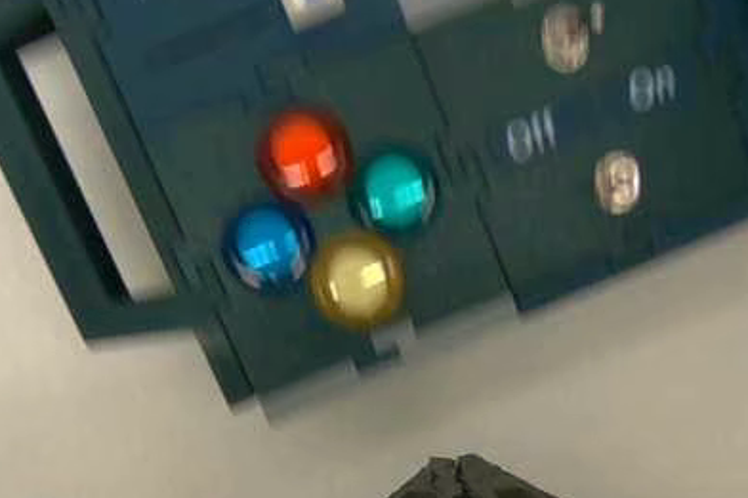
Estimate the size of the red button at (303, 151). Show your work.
Real size ≈ 3.1 cm
Opposite edges: (291, 109), (317, 198)
Size in pixels = √((317 − 291)² + (198 − 109)²) = 93 px
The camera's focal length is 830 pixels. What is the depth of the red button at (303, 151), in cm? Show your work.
Depth = focal length × real size / size in pixels = 830 × 3.1 / 93 = 27.7 cm
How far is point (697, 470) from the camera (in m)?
0.41
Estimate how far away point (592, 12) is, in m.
0.29
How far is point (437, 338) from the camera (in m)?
0.30
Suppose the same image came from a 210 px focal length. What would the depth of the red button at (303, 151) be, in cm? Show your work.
Depth = focal length × real size / size in pixels = 210 × 3.1 / 93 = 7.0 cm
